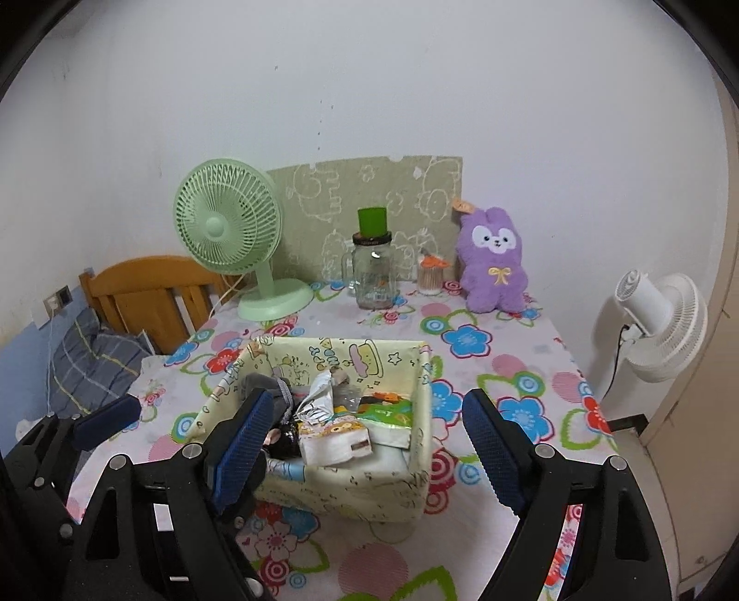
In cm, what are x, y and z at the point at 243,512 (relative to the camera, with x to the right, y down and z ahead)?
(-4.2, 6.7, 7.3)

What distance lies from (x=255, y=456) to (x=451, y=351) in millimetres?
365

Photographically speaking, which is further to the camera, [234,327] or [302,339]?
[234,327]

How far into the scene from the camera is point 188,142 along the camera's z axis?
52.5cm

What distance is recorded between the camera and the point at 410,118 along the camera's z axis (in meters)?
0.47

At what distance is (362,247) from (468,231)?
0.21 metres

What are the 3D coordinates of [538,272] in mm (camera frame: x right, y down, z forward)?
(410, -106, 587)

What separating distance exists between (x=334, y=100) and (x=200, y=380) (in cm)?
58.9

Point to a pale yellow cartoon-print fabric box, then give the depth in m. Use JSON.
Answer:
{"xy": [370, 490], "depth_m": 0.164}

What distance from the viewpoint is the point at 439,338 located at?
0.44 meters

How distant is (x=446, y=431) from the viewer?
0.952ft

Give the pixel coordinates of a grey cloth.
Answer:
(263, 384)

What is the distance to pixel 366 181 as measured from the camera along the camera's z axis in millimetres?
553

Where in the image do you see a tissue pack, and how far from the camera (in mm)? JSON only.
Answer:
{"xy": [333, 439], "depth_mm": 184}

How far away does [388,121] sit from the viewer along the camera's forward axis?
1.570 ft

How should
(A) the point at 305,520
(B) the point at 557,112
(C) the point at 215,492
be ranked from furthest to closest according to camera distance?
(B) the point at 557,112, (A) the point at 305,520, (C) the point at 215,492

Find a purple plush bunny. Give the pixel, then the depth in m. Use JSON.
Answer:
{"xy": [494, 259], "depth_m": 0.475}

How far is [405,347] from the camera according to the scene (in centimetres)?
28.0

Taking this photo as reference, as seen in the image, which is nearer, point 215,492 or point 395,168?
point 215,492

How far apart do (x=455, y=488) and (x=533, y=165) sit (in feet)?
2.00

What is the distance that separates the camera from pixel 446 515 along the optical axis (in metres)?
0.20

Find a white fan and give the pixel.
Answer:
(661, 324)
